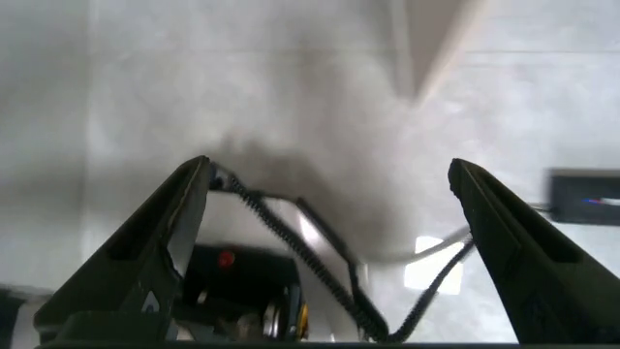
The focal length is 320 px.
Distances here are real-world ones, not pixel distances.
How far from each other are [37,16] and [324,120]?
74.5 cm

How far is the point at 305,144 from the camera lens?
2.545 feet

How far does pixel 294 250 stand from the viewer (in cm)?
54.0

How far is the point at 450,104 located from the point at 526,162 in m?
0.198

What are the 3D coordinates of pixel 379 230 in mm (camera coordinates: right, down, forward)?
(163, 133, 744)

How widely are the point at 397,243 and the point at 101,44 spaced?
981 millimetres

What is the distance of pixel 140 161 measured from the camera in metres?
0.891

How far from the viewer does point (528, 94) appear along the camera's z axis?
0.675 meters

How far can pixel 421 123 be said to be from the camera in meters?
0.714

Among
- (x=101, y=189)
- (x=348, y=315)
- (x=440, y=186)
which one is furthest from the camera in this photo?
(x=101, y=189)

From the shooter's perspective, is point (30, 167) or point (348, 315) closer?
point (348, 315)

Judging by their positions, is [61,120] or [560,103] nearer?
[560,103]

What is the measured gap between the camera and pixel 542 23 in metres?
0.660

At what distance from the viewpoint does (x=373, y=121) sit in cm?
73.9

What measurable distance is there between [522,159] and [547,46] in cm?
24.2

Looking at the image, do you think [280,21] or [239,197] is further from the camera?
[280,21]

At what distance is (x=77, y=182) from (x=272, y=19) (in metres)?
0.728

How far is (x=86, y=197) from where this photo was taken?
94.4cm

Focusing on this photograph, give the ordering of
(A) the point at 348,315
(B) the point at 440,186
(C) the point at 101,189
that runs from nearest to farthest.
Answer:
(A) the point at 348,315 → (B) the point at 440,186 → (C) the point at 101,189

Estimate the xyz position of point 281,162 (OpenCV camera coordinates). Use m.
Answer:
(-0.069, -0.027, 0.791)

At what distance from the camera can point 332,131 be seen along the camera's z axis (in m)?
0.760

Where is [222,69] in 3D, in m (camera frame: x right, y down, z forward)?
(-0.226, -0.270, 0.826)

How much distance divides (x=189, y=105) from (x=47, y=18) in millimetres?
398
